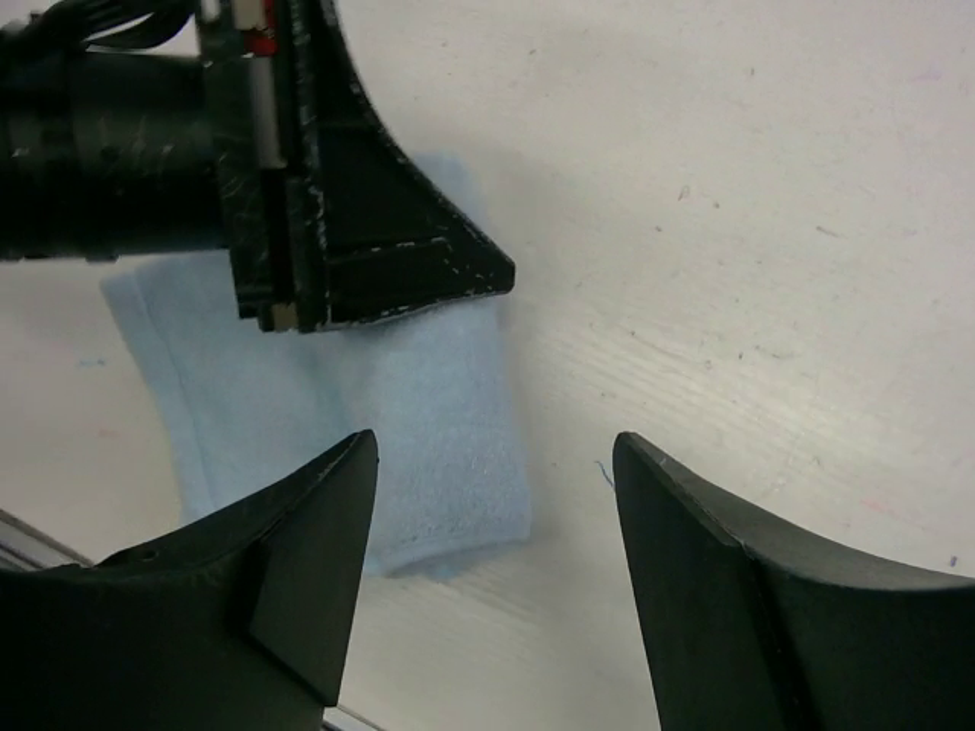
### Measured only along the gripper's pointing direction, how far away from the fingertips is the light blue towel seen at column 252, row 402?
7.6 centimeters.

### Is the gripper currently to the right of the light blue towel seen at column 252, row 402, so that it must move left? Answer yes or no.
Yes.

